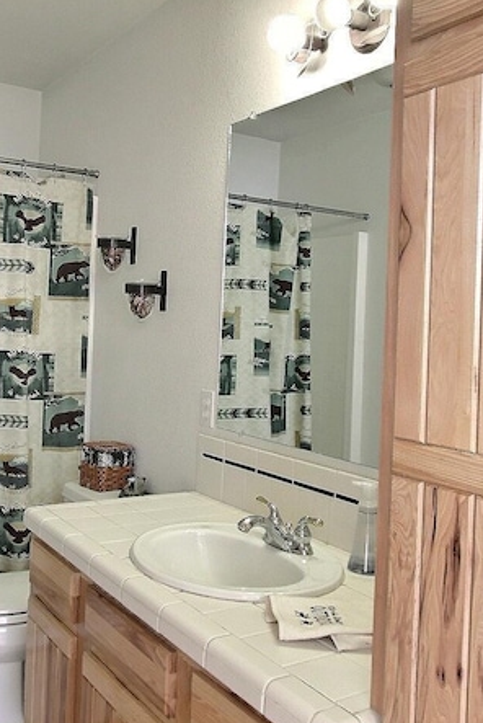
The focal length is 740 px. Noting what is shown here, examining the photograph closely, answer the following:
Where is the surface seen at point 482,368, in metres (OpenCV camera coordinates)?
(0.29, 0.01, 0.93)

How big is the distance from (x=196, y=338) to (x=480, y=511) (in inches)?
62.4

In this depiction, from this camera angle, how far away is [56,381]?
298 cm

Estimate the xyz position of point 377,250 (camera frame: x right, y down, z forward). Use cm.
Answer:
(32, -26, 176)

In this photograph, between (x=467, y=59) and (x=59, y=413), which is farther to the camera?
(x=59, y=413)

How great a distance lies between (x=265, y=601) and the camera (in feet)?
4.88

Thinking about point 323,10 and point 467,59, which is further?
point 323,10

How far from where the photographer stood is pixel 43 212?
113 inches

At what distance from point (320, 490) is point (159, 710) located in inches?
27.2

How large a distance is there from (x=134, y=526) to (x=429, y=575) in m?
1.10

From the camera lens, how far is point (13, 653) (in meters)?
2.35

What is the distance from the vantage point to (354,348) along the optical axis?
1.84 m

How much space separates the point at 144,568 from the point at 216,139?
139 centimetres

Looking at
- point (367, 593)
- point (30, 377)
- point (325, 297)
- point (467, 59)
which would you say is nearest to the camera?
point (467, 59)

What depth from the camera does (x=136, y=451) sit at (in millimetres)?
2776

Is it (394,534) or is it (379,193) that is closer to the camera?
(394,534)

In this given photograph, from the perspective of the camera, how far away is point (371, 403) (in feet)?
5.81

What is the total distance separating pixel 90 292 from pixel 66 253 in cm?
20

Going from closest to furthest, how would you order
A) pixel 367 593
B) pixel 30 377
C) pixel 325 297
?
pixel 367 593 < pixel 325 297 < pixel 30 377

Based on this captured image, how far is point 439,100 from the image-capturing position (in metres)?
0.97

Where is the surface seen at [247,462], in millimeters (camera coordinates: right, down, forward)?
(12, 292, 2181)

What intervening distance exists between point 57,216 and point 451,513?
2.33m

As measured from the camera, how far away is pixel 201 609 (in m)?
1.43
